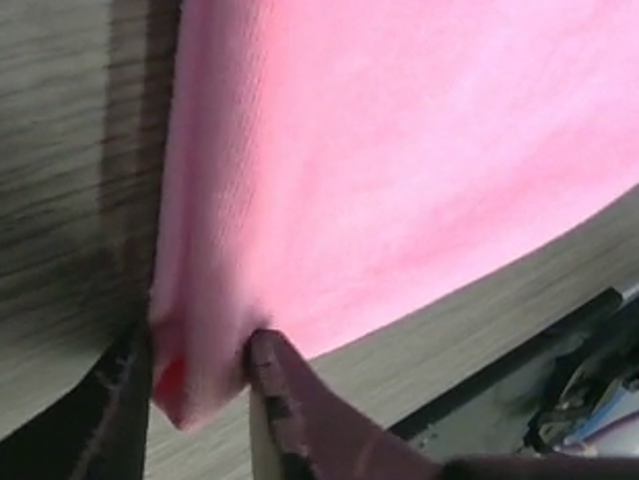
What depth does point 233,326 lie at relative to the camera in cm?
14.5

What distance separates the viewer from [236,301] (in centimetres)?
14.2

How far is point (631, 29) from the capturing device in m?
0.189

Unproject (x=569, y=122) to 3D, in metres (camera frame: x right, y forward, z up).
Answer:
(0.057, 0.193, 0.027)

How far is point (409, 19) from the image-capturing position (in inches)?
5.23

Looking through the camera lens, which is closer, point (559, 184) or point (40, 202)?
point (40, 202)

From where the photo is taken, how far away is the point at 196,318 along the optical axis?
140mm

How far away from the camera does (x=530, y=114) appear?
177 millimetres

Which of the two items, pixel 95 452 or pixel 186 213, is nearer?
pixel 95 452

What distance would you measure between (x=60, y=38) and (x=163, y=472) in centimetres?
11.9

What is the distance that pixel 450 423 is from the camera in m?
0.319

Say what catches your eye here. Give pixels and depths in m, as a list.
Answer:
- pink cloth (487, 13): 0.146 m

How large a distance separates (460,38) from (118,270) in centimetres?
7.2

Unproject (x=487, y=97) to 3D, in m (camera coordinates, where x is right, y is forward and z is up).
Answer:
(0.032, 0.162, 0.028)

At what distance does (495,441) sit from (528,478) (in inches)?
14.12

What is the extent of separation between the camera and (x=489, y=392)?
32.9 centimetres

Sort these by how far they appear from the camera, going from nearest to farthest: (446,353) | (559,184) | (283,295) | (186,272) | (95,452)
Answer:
(95,452), (186,272), (283,295), (559,184), (446,353)

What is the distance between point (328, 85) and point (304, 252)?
0.035 meters
